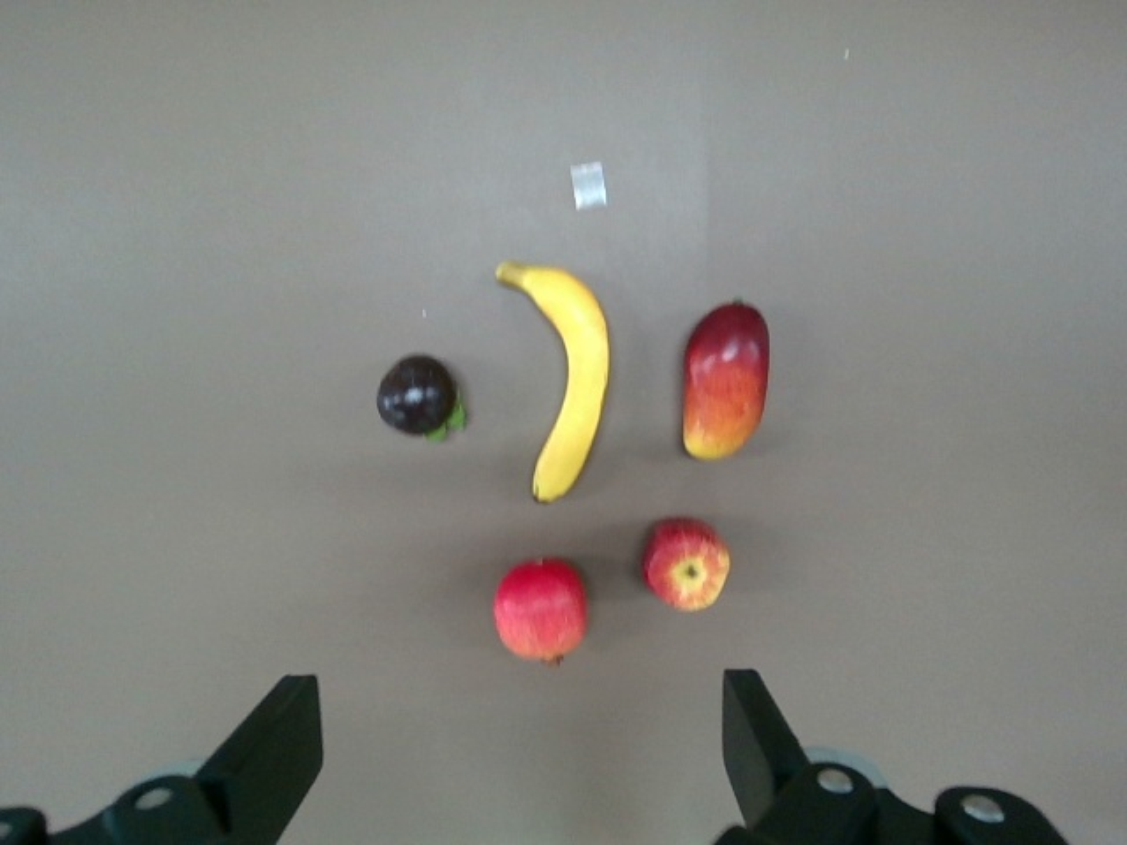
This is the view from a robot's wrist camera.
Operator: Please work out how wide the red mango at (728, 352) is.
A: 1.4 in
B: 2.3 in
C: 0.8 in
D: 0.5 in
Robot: B
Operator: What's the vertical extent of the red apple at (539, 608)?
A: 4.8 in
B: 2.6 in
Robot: B
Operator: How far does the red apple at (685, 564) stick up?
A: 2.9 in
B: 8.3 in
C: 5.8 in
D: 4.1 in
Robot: A
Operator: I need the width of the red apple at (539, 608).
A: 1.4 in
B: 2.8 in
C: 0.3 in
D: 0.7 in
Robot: B
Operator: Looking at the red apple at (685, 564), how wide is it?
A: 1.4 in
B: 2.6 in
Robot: B
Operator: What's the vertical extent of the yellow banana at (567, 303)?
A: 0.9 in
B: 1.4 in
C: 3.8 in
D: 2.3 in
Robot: B
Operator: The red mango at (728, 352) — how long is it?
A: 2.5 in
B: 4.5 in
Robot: B
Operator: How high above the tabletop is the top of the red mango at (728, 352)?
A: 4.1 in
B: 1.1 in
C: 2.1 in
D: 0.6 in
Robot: C
